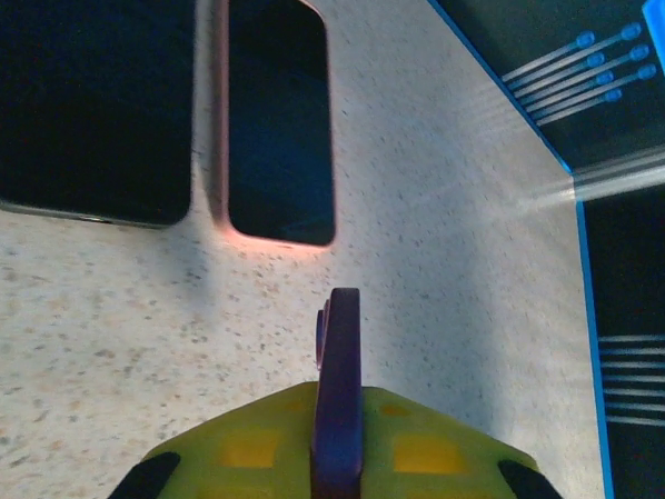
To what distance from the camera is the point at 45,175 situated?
145 mm

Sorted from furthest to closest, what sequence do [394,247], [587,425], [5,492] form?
1. [587,425]
2. [394,247]
3. [5,492]

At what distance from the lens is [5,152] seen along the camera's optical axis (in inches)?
5.41

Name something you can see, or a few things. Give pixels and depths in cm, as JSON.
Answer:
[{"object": "phone", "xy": [337, 342], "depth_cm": 8.7}]

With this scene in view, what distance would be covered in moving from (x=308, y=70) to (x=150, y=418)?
197mm

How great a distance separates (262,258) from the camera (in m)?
0.215

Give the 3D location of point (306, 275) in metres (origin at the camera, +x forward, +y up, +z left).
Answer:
(0.234, -0.014, 0.014)

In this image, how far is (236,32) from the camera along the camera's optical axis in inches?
8.54

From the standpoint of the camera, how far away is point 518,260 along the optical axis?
45.1cm

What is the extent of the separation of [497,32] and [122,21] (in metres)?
0.431

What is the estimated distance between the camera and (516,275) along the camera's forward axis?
43.9 centimetres

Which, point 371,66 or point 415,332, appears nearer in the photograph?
point 415,332

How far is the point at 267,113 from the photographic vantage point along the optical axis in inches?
8.72

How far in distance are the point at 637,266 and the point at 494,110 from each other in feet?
1.197

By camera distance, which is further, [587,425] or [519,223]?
[587,425]

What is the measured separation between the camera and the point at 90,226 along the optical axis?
16.1 centimetres

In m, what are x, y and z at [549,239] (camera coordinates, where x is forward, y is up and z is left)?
(0.538, 0.012, -0.271)

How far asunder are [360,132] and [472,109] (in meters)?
0.198
